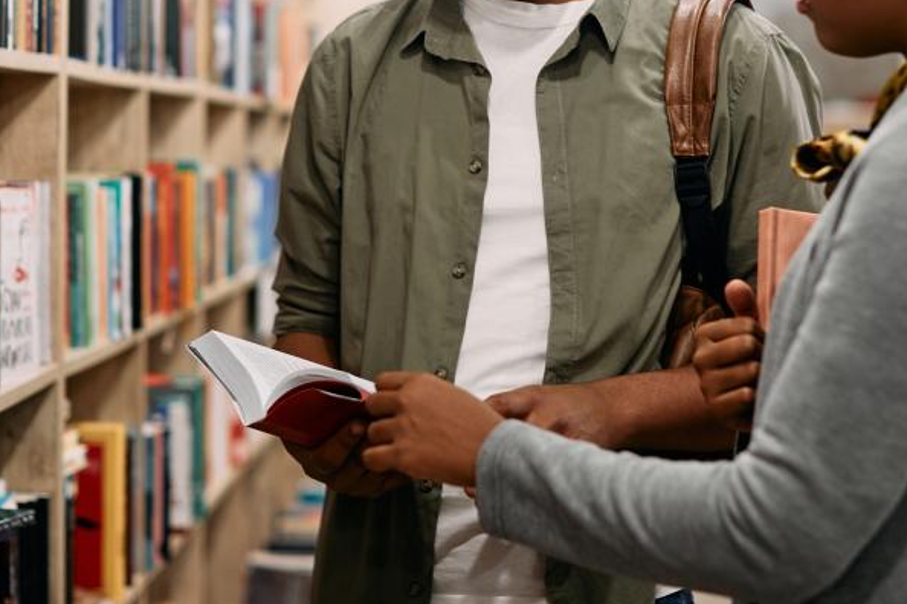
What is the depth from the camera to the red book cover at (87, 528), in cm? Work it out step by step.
Opposite edges: (88, 445), (87, 593)
Actual span parallel to the image plane ≈ 26.8 cm
Span in pixels = √((88 − 87)² + (593 − 445)²) = 148 px
Focal length ≈ 1290 px
Depth = focal length × actual span / span in pixels = 1290 × 26.8 / 148 = 233.6 cm
